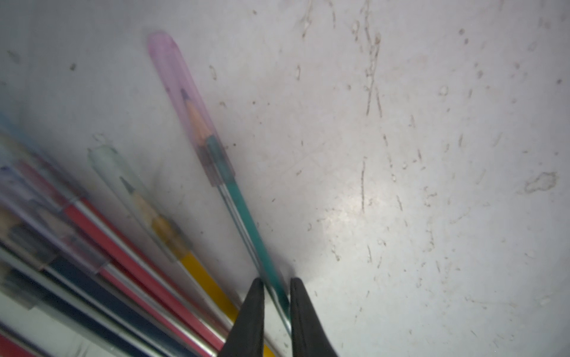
1. Camera distance of the spot at x=282, y=78? Roughly is fine.
~3 inches
2. Can you tell how far the spot at x=192, y=215 is from the camera? Roughly is fine.
~3 inches
3. how far the spot at x=515, y=117 from the spot at x=287, y=303
Roughly is fine.
~5 inches
4. Depth of the spot at x=505, y=281 from the viewer? Roughly is fine.
~4 inches
